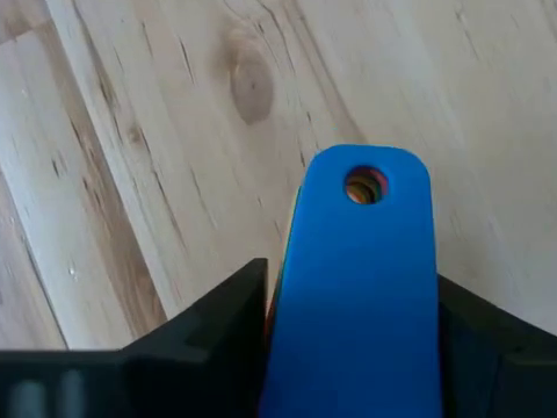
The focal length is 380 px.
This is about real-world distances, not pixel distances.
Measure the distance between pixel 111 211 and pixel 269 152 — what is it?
0.069 m

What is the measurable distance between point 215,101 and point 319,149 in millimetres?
46

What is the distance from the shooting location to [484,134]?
135mm

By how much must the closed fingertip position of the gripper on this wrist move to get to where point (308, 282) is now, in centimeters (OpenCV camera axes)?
(-1.1, -0.4, -3.0)

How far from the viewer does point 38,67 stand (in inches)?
6.40

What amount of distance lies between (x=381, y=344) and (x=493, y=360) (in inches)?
0.80

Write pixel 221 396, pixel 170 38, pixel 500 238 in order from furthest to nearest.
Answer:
pixel 170 38, pixel 500 238, pixel 221 396

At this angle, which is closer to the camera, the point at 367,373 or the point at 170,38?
the point at 367,373

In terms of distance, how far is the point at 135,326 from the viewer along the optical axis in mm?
155

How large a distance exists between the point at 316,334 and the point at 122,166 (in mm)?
116

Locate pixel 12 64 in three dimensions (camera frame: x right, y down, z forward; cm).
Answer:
(-11.1, -6.1, 16.4)

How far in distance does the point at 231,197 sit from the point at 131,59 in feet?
0.230

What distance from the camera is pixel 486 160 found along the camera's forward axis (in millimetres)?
135

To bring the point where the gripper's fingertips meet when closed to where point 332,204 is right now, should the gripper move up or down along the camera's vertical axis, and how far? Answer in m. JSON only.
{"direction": "up", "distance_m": 0.021}

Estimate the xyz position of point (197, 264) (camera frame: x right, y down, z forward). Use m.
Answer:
(-0.032, 0.022, 0.151)

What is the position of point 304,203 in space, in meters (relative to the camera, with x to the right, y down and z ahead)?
(0.006, -0.001, 0.086)

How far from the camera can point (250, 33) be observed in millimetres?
149

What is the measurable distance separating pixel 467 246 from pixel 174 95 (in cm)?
12.8

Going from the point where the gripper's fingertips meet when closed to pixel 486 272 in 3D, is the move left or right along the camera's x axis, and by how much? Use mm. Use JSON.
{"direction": "right", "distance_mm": 60}

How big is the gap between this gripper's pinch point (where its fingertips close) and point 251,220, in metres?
0.051

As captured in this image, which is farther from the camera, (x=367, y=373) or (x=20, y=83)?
(x=20, y=83)

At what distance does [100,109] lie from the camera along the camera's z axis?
6.23 inches

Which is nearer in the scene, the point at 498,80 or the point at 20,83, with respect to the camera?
the point at 498,80

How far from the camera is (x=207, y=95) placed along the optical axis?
0.152 m

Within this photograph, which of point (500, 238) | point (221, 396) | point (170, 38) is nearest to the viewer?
point (221, 396)

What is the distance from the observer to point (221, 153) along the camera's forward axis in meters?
0.150

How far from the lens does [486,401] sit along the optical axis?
0.201 ft
